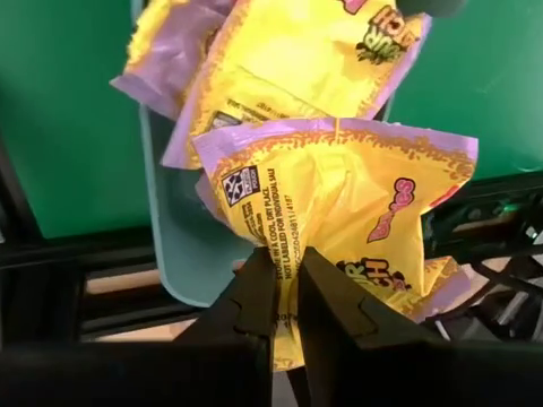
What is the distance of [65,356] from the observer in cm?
3.3

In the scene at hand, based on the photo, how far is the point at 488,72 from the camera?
0.217 meters

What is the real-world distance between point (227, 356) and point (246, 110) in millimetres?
82

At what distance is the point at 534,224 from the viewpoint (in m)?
0.289

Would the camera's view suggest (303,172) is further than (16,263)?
No

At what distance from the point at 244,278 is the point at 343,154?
0.045 meters

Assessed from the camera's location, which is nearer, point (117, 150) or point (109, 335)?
point (117, 150)

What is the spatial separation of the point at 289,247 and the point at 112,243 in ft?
0.467

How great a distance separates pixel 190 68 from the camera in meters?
0.100

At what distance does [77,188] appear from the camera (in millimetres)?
184

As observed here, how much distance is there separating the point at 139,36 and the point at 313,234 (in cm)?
6.9

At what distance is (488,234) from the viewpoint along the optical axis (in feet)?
0.989

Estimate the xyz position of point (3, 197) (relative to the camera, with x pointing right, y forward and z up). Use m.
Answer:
(-0.133, 0.175, 0.003)

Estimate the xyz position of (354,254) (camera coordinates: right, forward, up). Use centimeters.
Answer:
(2.4, 10.6, -1.5)

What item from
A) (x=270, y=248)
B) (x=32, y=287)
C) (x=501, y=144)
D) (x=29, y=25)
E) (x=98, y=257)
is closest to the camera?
(x=270, y=248)

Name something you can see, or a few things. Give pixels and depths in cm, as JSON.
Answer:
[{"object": "yellow sweet packet", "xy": [345, 204], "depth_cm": 10.4}, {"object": "teal tray", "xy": [174, 260], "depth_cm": 16.4}]

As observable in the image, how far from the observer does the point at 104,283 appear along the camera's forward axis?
221 millimetres

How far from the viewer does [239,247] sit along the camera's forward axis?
197 mm
